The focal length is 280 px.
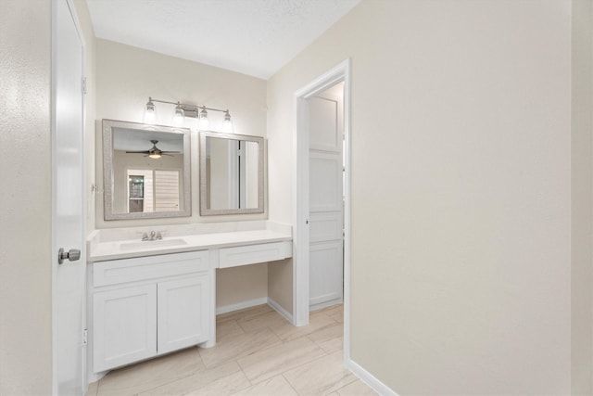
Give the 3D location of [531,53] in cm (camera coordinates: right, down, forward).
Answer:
(90, -55, 106)

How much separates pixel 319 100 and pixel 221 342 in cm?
248

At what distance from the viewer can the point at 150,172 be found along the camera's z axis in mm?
2516

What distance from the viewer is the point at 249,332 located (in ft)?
8.12

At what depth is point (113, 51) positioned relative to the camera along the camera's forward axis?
2.34m

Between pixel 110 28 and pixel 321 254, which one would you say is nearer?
pixel 110 28

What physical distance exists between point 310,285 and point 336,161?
53.4 inches

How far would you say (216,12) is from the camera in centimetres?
197

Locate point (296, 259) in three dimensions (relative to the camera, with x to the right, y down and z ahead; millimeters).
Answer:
(-4, 575, 2598)

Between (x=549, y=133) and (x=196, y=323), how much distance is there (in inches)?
93.4

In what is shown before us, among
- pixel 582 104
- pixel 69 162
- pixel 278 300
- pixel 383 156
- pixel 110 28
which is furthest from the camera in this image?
pixel 278 300

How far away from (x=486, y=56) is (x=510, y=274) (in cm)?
93

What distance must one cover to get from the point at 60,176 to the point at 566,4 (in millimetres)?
2048

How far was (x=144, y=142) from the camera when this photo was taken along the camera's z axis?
2.48m

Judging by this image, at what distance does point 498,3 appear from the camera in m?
1.15

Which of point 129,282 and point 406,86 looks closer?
point 406,86

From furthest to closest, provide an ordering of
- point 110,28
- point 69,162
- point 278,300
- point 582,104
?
point 278,300, point 110,28, point 69,162, point 582,104

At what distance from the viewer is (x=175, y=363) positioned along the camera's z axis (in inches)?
79.7

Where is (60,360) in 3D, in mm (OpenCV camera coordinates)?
(-994, 684, 1165)

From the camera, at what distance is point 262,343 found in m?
2.29

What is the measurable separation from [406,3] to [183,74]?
79.7 inches

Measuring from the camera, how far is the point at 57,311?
3.66 feet

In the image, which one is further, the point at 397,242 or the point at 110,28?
the point at 110,28
